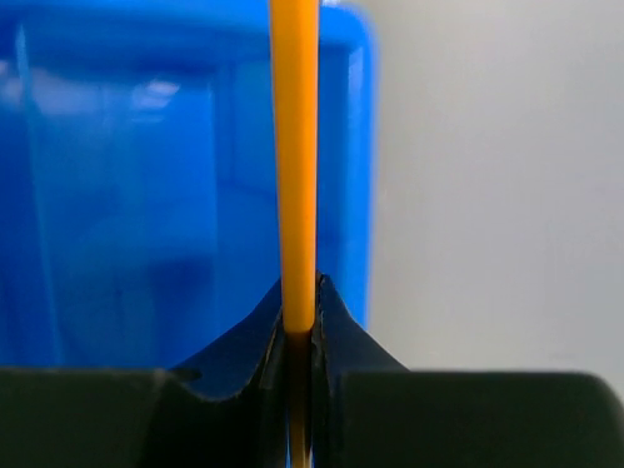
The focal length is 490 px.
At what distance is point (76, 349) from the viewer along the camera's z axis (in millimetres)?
186

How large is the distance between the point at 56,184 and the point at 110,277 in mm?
40

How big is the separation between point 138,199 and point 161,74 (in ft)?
0.16

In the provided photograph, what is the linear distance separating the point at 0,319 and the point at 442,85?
0.732 ft

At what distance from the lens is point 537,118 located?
225 millimetres

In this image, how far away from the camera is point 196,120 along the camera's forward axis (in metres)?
0.20

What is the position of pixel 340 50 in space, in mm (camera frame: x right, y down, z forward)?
(9, -55, 146)

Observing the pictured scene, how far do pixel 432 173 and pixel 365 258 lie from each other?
4.81 inches

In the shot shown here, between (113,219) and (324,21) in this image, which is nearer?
(324,21)

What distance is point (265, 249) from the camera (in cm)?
19.1

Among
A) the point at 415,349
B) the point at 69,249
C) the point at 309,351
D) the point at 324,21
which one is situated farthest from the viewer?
the point at 415,349

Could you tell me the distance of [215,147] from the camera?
0.674 feet

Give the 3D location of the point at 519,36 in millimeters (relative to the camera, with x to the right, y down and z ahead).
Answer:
(97, -92, 224)

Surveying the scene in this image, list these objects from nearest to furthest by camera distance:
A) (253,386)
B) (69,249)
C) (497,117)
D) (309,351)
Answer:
1. (253,386)
2. (309,351)
3. (69,249)
4. (497,117)

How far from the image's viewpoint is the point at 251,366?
0.262ft

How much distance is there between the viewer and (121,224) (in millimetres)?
189

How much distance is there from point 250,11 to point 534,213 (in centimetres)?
17.3

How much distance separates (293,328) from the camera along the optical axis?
0.10m

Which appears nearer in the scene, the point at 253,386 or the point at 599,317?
the point at 253,386

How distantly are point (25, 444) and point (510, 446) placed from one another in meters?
0.03

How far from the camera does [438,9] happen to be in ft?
0.82

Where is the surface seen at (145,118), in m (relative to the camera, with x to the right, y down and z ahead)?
(-0.063, -0.044, 0.187)
